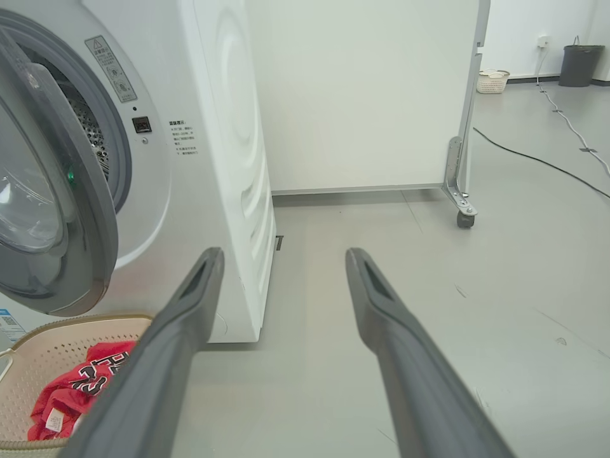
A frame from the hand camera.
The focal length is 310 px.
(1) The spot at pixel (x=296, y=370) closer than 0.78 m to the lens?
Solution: yes
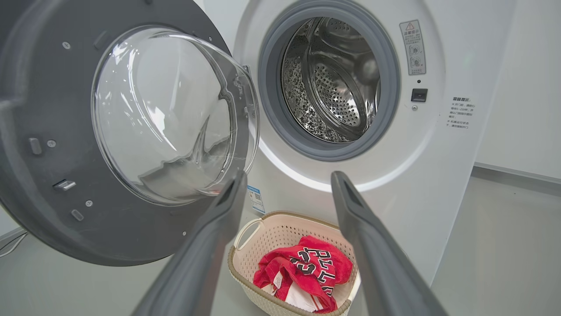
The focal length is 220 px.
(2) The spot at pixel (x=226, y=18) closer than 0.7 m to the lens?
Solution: yes
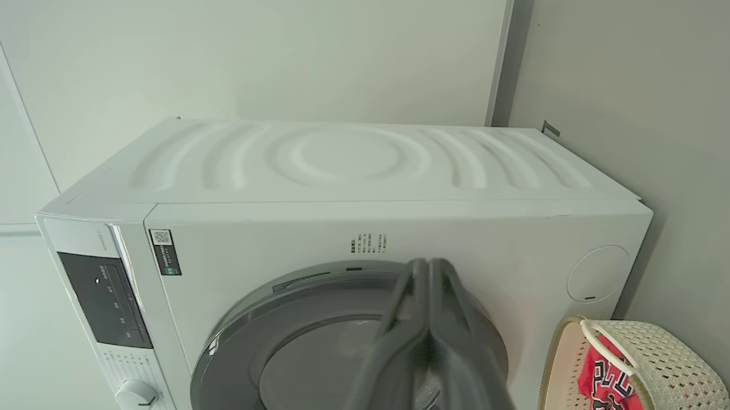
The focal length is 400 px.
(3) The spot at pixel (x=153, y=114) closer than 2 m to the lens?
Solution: yes
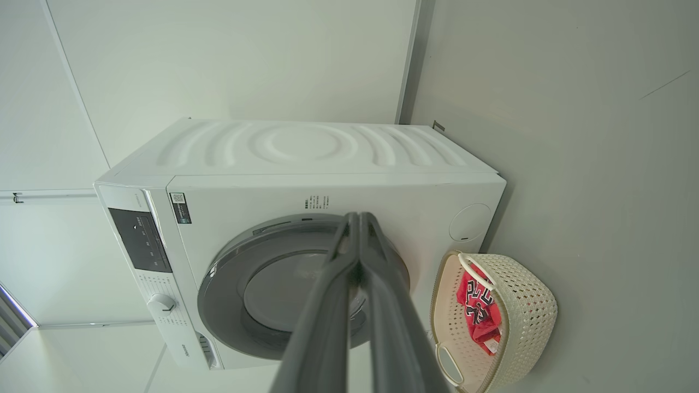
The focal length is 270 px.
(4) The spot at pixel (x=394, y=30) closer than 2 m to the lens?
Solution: yes
